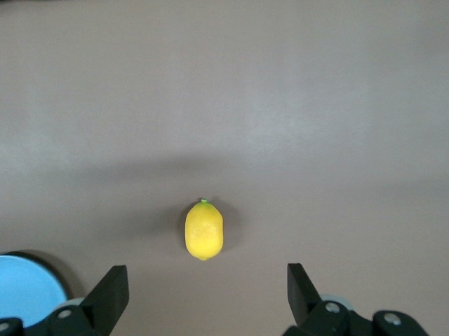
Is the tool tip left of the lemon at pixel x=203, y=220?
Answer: nope
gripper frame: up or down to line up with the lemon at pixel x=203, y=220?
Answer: down
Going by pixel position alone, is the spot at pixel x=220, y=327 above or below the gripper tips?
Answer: below
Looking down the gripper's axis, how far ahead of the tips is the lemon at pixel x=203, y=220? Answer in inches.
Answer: about 9.1in
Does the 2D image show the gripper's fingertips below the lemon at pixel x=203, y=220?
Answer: yep
